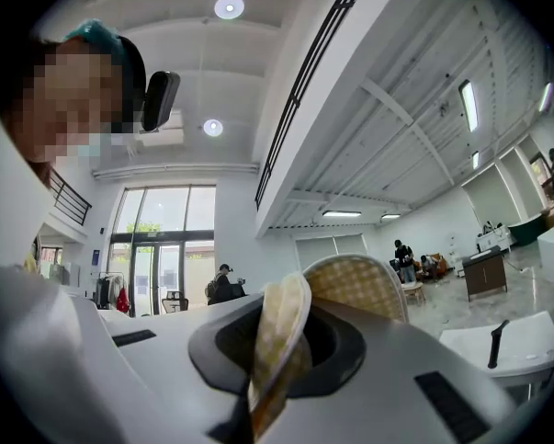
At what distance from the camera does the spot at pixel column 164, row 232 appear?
The camera is 3.48 m from the spot at pixel column 164, row 232.
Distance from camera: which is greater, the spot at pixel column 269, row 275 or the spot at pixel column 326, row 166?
It's the spot at pixel column 269, row 275.
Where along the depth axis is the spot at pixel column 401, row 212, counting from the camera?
Roughly 4.04 m.
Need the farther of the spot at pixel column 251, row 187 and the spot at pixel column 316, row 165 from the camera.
That's the spot at pixel column 251, row 187.
